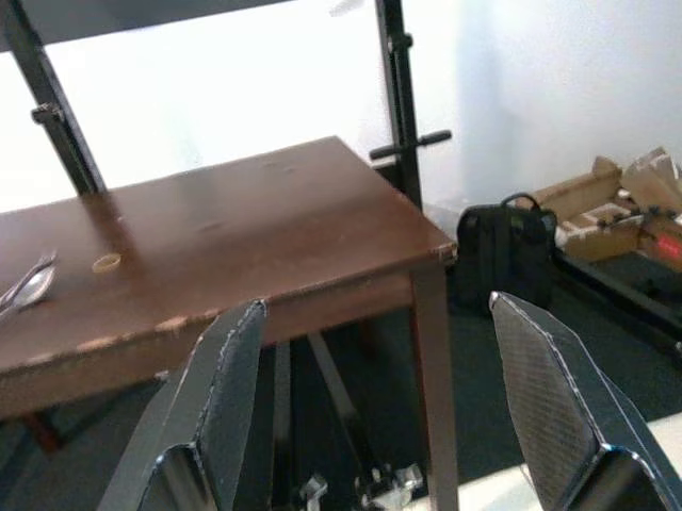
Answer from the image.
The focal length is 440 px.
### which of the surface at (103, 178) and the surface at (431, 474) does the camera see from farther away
surface at (103, 178)

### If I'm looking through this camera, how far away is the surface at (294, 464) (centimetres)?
94.9

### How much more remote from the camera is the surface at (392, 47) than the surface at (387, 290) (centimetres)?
52.2

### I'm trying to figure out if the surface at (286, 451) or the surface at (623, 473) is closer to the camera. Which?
surface at (623, 473)

